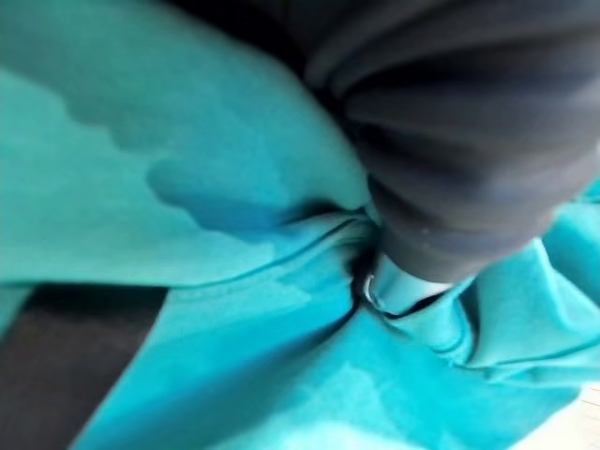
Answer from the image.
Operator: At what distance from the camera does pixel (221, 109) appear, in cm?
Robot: 8.9 centimetres.
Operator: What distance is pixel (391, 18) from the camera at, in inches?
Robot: 2.0 inches.
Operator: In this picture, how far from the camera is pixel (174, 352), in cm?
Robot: 10.3 centimetres.
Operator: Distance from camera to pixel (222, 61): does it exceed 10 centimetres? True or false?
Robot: False.
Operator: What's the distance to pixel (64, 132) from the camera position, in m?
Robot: 0.084 metres.
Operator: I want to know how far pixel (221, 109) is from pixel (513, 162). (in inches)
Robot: 3.2 inches.
